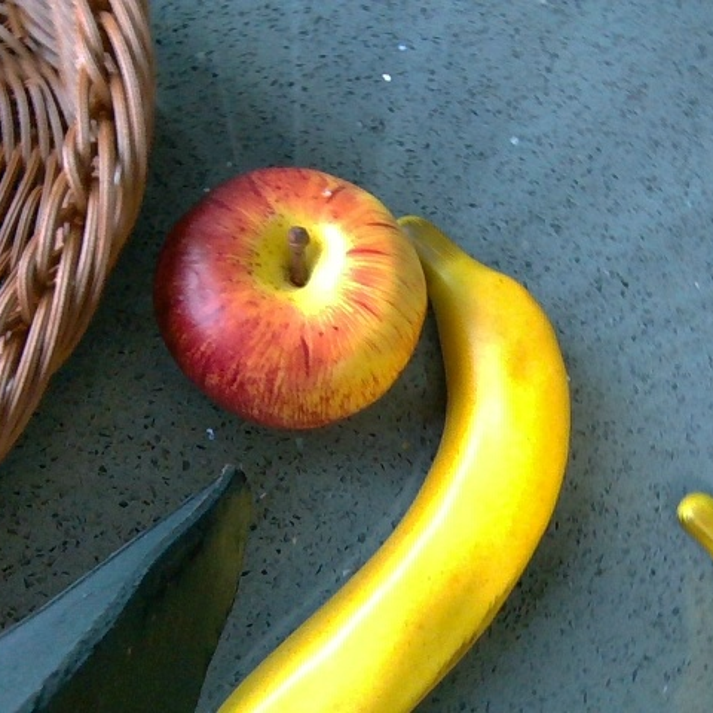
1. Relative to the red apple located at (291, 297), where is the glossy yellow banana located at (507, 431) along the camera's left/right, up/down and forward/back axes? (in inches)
2.2 inches to the right, then 1.4 inches down, then 1.1 inches forward.
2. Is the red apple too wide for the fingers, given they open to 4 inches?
No.
